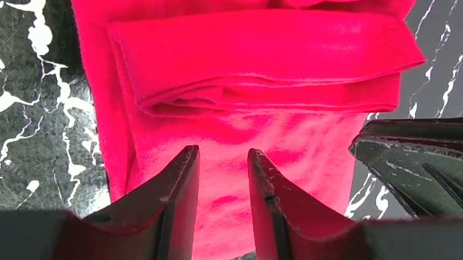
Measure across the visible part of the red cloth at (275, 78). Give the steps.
Physical size ≈ 14.7 cm
Edges: (89, 78), (399, 78)
Size in the image = 399 − 89 = 310 px
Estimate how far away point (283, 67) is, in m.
0.148
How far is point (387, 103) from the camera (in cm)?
17.6
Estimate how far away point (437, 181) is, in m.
0.160
